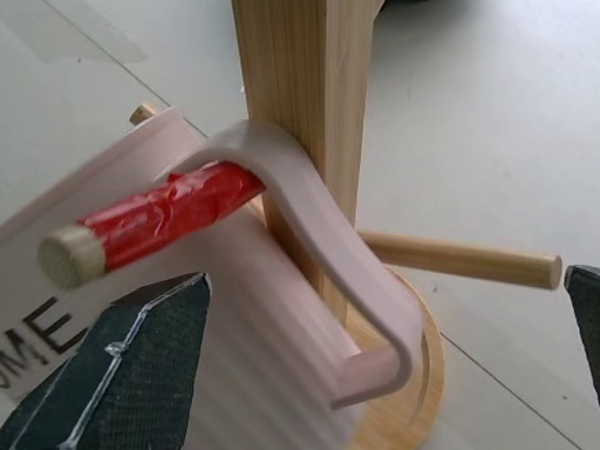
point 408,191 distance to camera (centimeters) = 32.7
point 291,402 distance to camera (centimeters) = 14.5
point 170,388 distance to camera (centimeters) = 8.3
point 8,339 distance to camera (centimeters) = 13.7
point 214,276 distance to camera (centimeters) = 12.7
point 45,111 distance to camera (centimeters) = 37.4
